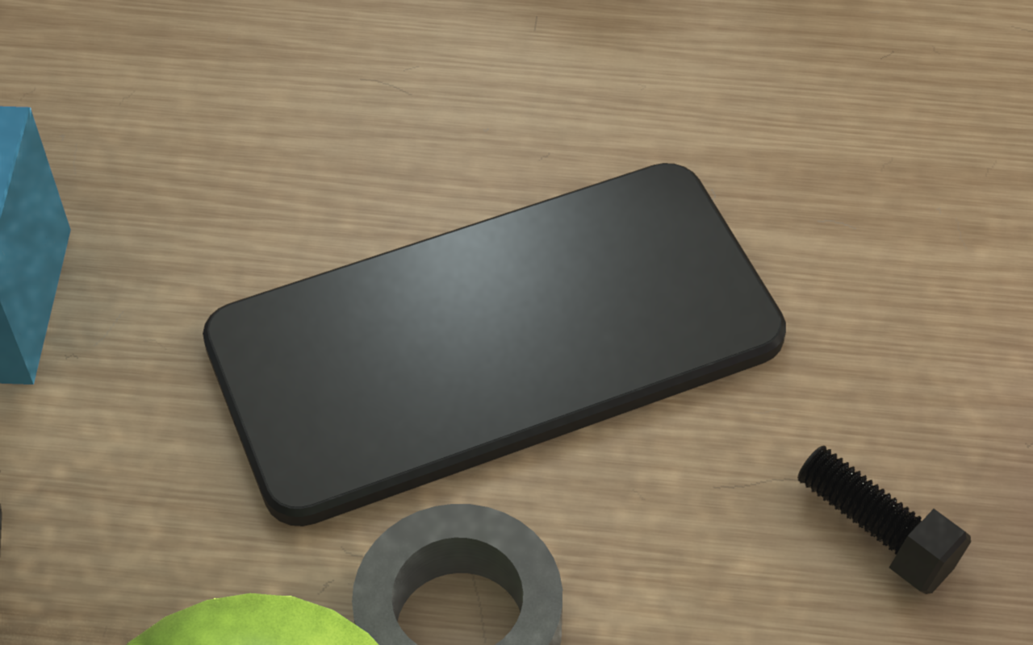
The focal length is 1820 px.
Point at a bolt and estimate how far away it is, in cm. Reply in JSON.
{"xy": [888, 521], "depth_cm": 46.1}
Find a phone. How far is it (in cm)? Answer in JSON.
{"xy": [487, 341], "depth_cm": 49.9}
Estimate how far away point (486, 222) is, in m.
0.523
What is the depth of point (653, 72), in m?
0.568
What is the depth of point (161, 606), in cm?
46.2
